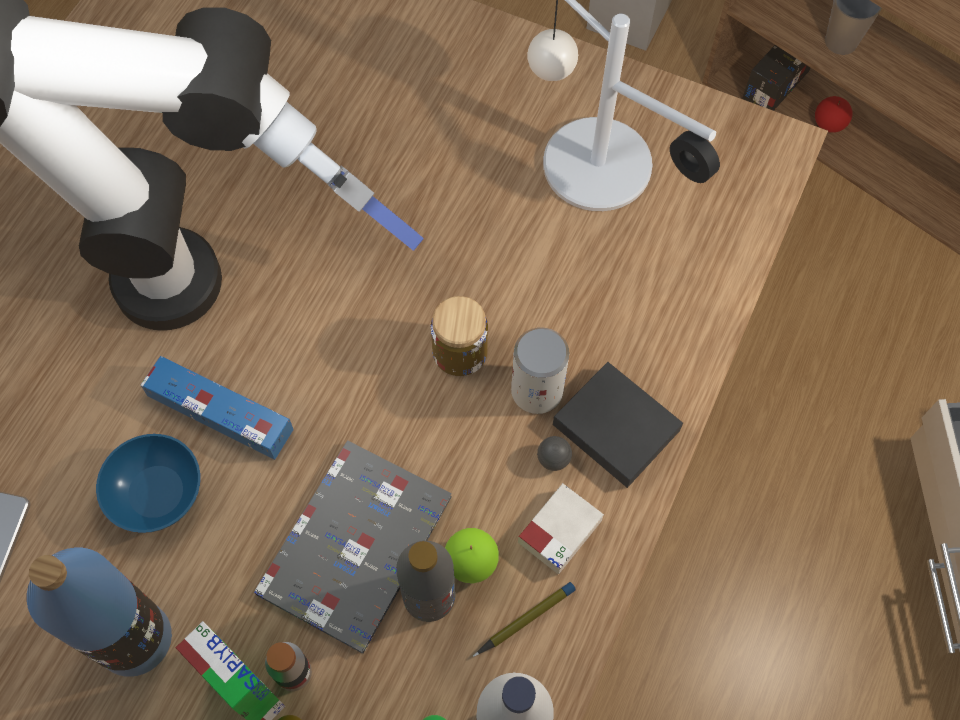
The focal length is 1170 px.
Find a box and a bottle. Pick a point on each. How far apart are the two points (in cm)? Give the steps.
Box: at (217, 407), depth ≈ 145.2 cm
Bottle: at (97, 611), depth ≈ 114.2 cm
Offset in the image plane ≈ 19.2 cm
Depth offset = 145.2 - 114.2 = 31.0 cm
Total distance = √(offset in the image plane² + depth offset²) = √(19.2² + 31.0²) = 36.5 cm
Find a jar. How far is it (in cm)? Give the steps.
Position in the image: (459, 336)
Edge pixels: (431, 336), (487, 336)
Size in pixels = 487 - 431 = 56 px
True size ≈ 6.9 cm
Depth = focal length × true size / size in pixels = 1170 × 6.9 / 56 = 144.2 cm
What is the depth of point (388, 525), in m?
1.416
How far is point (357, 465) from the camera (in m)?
1.448
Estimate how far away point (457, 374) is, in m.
1.501
